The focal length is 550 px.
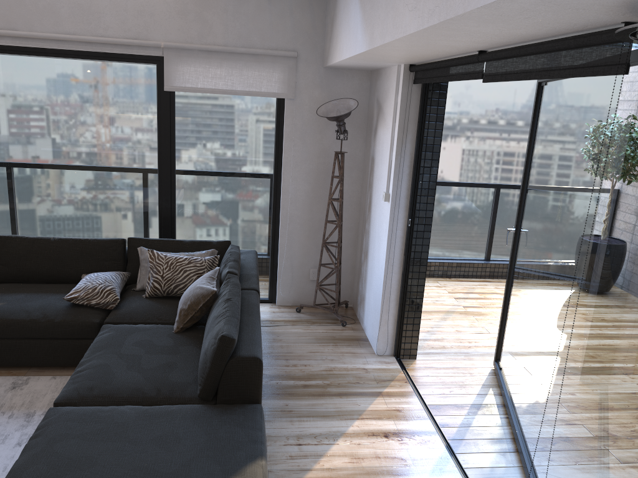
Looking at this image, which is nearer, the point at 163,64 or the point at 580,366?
the point at 580,366

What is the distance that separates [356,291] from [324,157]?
1194 mm

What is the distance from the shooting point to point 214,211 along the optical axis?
4.73m

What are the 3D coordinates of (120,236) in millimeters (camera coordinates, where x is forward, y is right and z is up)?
(4690, -1685, 91)

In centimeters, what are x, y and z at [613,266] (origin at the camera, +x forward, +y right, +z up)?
(201, 107, -7)

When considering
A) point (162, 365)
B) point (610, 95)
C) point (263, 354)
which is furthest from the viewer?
point (263, 354)

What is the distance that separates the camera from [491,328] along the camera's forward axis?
189 inches

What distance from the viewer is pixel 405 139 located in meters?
3.67

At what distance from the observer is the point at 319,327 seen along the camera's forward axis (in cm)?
452

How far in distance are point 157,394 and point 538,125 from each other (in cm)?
275

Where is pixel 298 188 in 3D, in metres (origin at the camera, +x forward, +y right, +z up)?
(4.68, -0.18, 0.50)

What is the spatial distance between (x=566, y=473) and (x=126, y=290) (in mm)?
3095

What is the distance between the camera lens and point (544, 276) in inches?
117

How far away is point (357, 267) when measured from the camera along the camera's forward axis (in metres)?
4.84

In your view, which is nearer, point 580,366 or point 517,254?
point 580,366

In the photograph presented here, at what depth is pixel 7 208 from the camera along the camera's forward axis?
452 centimetres

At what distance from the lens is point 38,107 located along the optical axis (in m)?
4.35

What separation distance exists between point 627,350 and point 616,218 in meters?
0.50

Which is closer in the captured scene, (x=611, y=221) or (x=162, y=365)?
(x=611, y=221)

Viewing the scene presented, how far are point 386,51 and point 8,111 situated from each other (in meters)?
3.17

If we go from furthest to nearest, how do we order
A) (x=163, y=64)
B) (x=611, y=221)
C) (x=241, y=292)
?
1. (x=163, y=64)
2. (x=241, y=292)
3. (x=611, y=221)

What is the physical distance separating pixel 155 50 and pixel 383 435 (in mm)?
3252

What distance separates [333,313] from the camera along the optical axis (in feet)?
15.2
